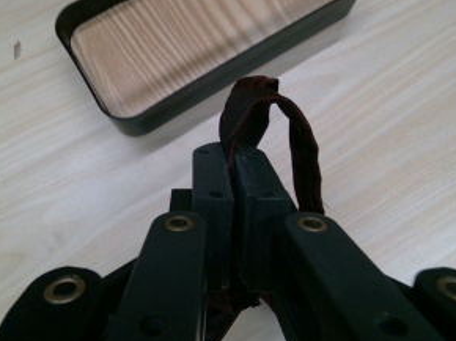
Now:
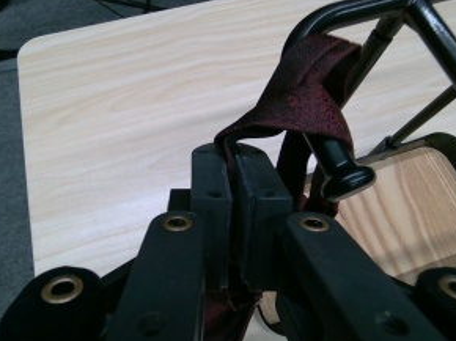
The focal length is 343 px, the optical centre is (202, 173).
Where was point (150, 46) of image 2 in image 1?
out of view
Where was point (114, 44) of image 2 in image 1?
out of view
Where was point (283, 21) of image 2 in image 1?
out of view
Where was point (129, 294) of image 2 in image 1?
on the gripper
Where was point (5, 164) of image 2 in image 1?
out of view
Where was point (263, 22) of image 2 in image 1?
out of view
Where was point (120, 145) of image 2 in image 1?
out of view
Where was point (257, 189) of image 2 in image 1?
on the gripper
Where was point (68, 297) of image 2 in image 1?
on the gripper
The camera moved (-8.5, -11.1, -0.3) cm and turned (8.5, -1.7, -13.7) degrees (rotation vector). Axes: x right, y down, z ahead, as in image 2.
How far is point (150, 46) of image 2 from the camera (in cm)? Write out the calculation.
Match in image 1: out of view, so can't triangulate
Depth ≈ 34.8 cm
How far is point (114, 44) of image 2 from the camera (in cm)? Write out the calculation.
Match in image 1: out of view, so can't triangulate
Depth ≈ 34.9 cm
